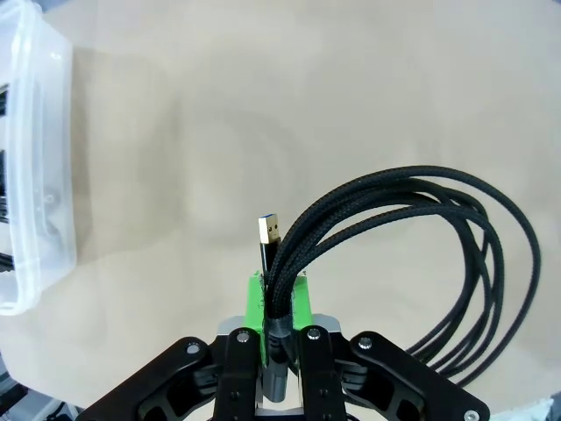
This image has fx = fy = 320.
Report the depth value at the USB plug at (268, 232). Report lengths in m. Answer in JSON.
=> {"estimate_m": 0.158}
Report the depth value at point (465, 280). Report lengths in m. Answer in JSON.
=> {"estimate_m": 0.170}
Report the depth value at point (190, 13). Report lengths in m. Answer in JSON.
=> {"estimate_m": 0.293}
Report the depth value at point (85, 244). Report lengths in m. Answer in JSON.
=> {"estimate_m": 0.330}
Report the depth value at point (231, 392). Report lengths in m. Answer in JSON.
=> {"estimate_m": 0.084}
